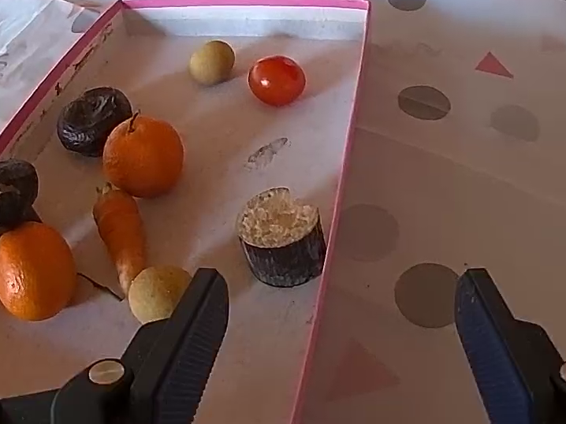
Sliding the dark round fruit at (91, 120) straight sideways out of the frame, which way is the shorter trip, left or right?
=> left
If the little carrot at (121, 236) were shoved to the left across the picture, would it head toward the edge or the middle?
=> the edge
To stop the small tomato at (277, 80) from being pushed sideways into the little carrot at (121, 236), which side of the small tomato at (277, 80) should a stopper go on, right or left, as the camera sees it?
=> left
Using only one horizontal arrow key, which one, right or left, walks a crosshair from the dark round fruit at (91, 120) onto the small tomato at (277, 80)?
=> right
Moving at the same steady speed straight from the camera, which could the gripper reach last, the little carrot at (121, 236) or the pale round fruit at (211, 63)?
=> the pale round fruit
